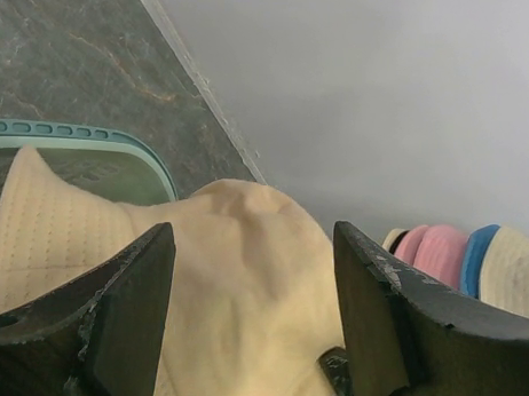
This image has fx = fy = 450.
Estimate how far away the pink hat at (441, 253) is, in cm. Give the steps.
True size ≈ 3.9 cm
Opposite edges: (419, 246), (461, 260)
Apparent size = √((461 − 419)² + (260 − 246)²) = 44 px
Distance from the camera = focal length × true size / apparent size = 450 × 3.9 / 44 = 39.9 cm
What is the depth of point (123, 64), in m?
0.587
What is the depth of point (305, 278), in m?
0.204
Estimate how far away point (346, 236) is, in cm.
12.8
